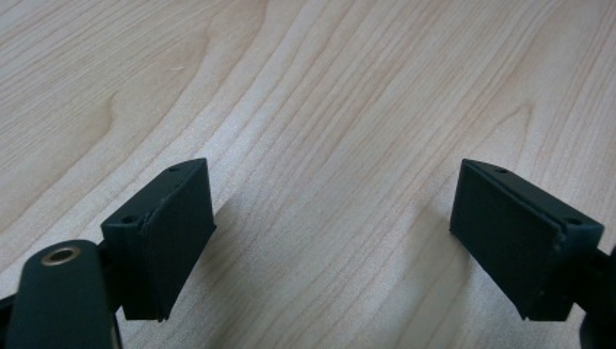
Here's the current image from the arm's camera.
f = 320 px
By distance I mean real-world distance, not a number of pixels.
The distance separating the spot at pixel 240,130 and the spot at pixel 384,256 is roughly 6.9 cm.
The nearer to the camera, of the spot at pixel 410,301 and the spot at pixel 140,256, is the spot at pixel 140,256.
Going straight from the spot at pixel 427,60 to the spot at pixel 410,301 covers 9.9 cm.
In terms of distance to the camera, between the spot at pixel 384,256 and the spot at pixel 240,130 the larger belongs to the spot at pixel 240,130.
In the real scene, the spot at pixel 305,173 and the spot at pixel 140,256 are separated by 6.2 cm, point to point.
